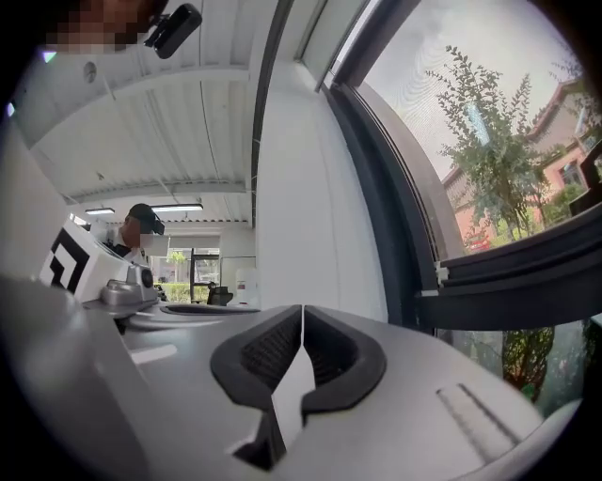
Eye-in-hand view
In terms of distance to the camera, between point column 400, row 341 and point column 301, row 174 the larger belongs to point column 301, row 174.
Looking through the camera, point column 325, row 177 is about 283mm away.
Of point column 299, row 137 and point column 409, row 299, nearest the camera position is point column 409, row 299.
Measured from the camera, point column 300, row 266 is 213mm away.
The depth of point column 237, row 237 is 3980mm.
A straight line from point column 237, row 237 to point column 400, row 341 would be 4395mm long.
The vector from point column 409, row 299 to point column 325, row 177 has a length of 295mm.
